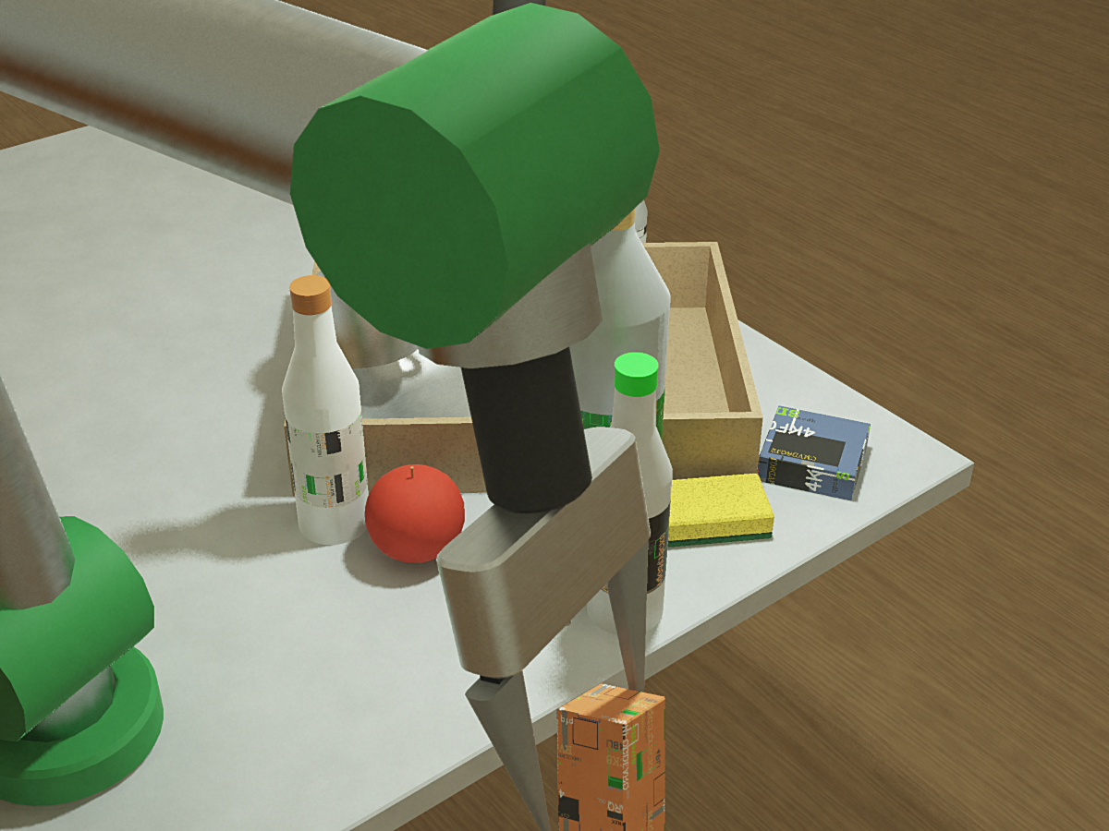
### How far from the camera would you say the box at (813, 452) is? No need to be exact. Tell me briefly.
4 feet.

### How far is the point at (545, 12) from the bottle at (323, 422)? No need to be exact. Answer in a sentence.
It comes to 2 feet.

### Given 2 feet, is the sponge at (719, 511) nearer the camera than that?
No

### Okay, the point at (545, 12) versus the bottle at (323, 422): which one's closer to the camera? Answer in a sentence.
The point at (545, 12) is closer.

